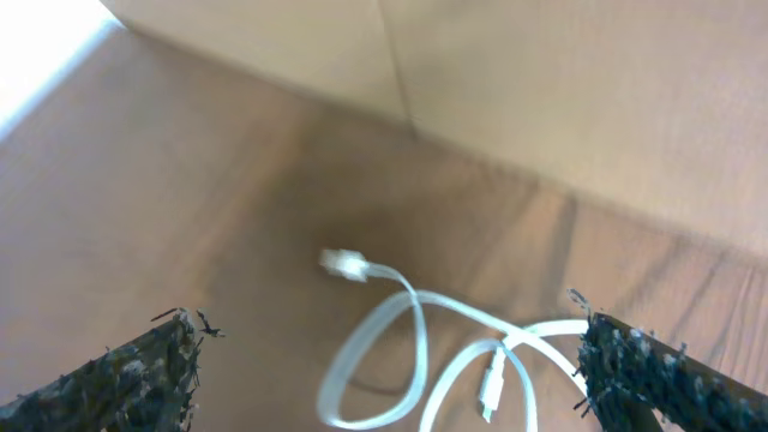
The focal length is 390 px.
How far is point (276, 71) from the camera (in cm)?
34.0
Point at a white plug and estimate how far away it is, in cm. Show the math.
Pixel: (345, 263)
Opposite edges: (321, 260), (367, 268)
Span in pixels = sqrt((367 - 321)**2 + (268 - 260)**2) = 47 px
True span ~ 3.5 cm
Depth = focal length * true span / span in pixels = 390 * 3.5 / 47 = 29.0 cm
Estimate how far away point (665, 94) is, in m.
0.16
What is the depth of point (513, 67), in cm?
18.8
